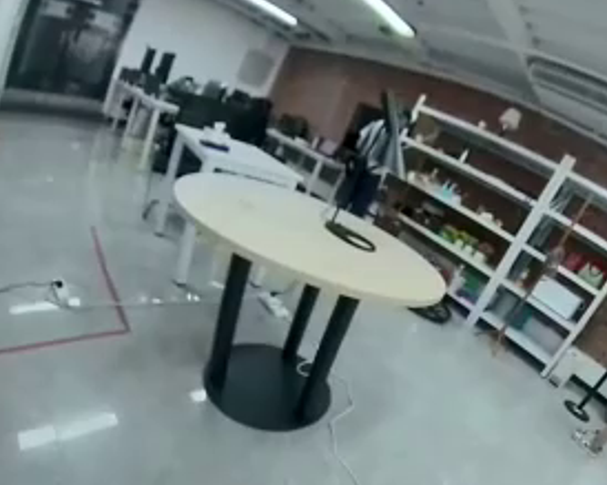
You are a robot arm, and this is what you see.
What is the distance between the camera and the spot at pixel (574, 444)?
1.45 m

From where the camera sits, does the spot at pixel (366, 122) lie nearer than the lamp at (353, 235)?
no

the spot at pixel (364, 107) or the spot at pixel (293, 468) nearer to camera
the spot at pixel (293, 468)

